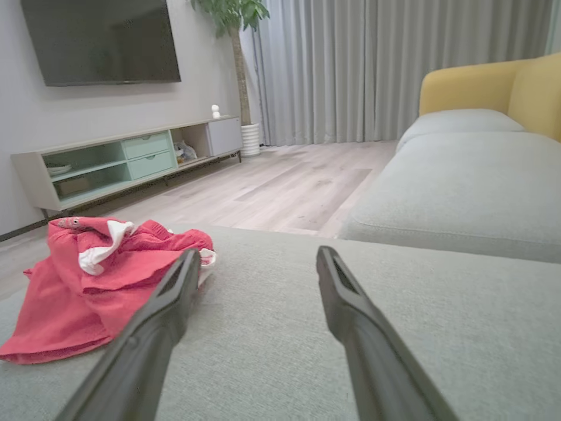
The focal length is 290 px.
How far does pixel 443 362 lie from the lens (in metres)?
0.219

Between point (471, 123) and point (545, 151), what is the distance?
0.807 meters

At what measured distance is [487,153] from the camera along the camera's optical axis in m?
0.907

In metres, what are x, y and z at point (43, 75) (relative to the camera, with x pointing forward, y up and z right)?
(1.704, 0.852, -1.477)

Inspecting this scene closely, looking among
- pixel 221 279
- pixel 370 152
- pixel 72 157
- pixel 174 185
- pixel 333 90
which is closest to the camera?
pixel 221 279

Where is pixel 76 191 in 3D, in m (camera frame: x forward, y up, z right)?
(1.925, 0.139, -1.440)

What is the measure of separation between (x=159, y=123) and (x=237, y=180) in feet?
3.015

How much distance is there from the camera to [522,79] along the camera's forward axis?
189.0cm

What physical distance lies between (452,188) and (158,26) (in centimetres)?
269.5

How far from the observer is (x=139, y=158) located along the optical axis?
207.5 centimetres

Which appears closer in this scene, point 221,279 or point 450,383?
point 450,383

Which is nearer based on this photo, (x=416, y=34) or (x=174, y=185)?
(x=174, y=185)

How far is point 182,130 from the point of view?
9.217ft

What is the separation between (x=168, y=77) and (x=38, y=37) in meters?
1.004

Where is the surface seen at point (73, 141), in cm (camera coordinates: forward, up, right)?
(194.6, 49.6, -146.1)

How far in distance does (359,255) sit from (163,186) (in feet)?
7.927

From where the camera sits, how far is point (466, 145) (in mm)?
1034

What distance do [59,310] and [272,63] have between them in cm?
393.2

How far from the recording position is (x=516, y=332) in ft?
0.794

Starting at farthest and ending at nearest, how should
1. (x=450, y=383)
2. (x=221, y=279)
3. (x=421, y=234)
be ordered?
(x=421, y=234), (x=221, y=279), (x=450, y=383)

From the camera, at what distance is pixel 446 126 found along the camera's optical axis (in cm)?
163.2

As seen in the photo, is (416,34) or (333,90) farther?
(333,90)

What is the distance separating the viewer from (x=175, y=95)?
2703 mm
